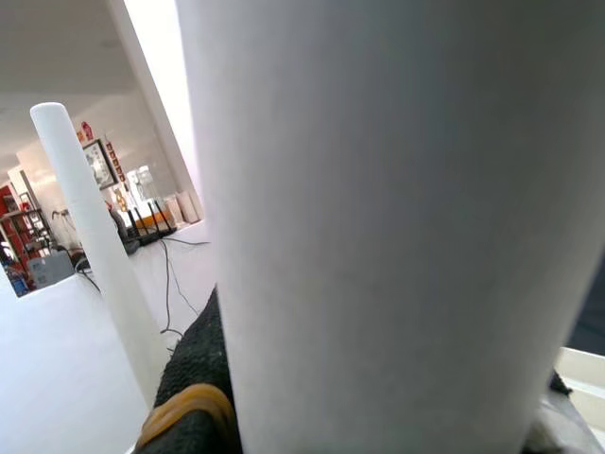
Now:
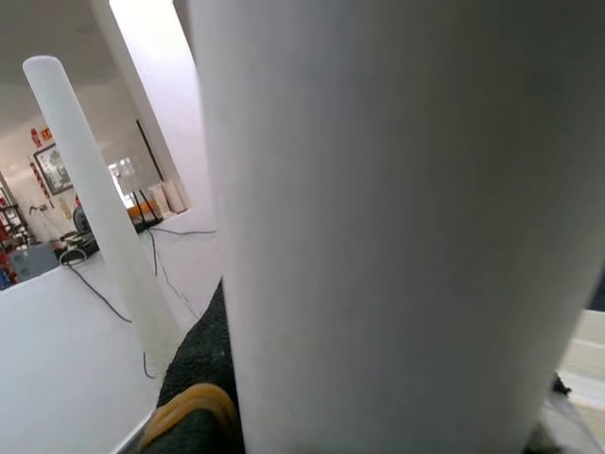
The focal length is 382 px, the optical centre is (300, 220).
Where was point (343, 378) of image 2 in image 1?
out of view
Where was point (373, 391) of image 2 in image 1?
out of view
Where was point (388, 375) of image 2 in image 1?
out of view
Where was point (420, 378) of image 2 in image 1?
out of view
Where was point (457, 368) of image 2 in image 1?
out of view
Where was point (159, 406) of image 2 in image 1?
on the gripper
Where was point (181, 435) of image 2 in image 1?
on the gripper
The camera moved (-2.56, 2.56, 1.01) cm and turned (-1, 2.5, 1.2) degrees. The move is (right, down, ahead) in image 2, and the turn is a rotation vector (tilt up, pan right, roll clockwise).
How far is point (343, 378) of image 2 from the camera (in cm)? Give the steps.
Match in image 1: out of view, so can't triangulate
Depth: about 5.9 cm
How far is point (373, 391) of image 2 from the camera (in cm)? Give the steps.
Match in image 1: out of view, so can't triangulate
Depth: about 5.9 cm
